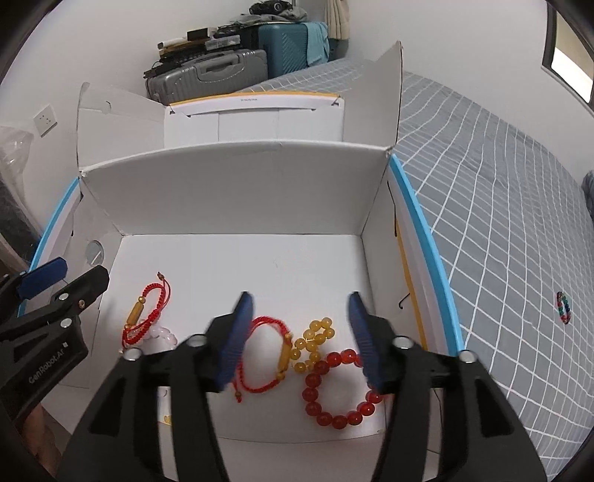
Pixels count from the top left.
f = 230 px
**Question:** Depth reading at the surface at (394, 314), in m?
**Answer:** The camera sees the surface at (394, 314) at a depth of 0.166 m.

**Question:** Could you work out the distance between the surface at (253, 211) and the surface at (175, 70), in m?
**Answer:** The Euclidean distance from the surface at (253, 211) to the surface at (175, 70) measures 0.709 m.

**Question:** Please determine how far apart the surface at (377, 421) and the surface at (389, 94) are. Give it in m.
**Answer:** The 3D distance between the surface at (377, 421) and the surface at (389, 94) comes to 0.301 m.

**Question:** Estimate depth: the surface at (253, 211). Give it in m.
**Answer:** The surface at (253, 211) is at a depth of 0.231 m.

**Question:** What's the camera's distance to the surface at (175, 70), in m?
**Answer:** Seen from the camera, the surface at (175, 70) lies at a depth of 0.504 m.

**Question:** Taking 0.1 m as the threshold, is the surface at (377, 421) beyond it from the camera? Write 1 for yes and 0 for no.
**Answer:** 1

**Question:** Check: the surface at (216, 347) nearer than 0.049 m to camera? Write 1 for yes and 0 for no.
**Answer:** 0

